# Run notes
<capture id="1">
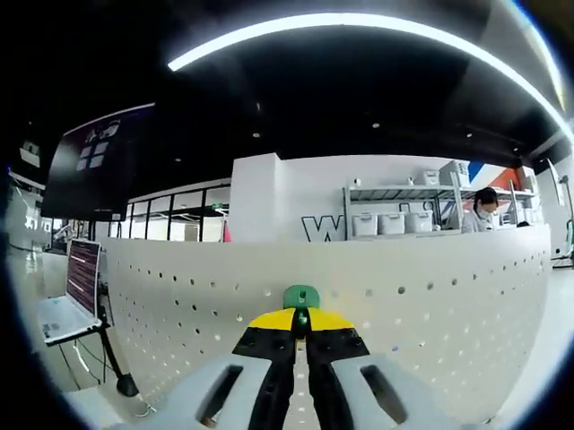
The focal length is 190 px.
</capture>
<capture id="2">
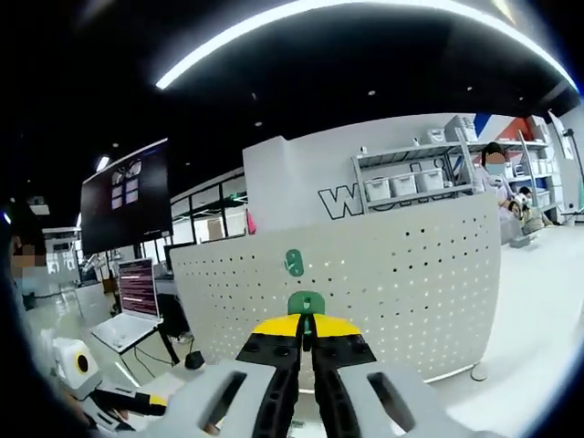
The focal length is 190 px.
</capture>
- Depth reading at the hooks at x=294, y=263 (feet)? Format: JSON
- {"answer_ft": 1.0}
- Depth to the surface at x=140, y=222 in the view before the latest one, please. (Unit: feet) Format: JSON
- {"answer_ft": 13.0}
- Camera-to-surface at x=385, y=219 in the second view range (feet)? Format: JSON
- {"answer_ft": 0.9}
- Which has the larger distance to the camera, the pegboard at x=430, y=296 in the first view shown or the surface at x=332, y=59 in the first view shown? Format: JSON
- {"answer": "surface at x=332, y=59 in the first view shown"}
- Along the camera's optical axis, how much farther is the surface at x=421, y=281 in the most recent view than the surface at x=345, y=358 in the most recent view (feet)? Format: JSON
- {"answer_ft": 0.6}
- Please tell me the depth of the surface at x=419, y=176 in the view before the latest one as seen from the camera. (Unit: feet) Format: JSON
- {"answer_ft": 7.3}
